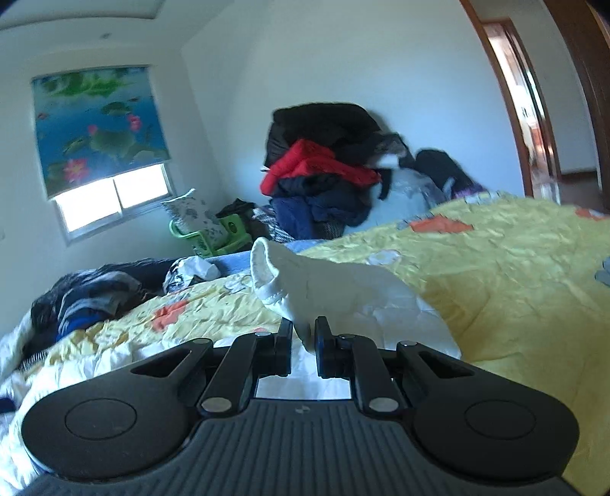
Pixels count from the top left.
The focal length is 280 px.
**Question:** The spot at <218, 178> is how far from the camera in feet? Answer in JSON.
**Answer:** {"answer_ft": 8.8}

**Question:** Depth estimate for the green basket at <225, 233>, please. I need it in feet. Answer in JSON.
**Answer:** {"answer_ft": 7.3}

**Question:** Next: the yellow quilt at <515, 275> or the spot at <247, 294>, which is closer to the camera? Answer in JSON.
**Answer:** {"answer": "yellow quilt at <515, 275>"}

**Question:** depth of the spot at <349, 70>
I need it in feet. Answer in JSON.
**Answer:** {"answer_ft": 5.6}

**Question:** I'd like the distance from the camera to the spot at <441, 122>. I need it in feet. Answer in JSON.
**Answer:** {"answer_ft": 5.1}

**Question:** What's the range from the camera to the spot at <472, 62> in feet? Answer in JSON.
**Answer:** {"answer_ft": 4.2}

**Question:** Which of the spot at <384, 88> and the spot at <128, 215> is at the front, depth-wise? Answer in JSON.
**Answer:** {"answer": "spot at <384, 88>"}

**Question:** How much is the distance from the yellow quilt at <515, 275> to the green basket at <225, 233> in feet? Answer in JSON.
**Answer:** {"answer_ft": 7.1}

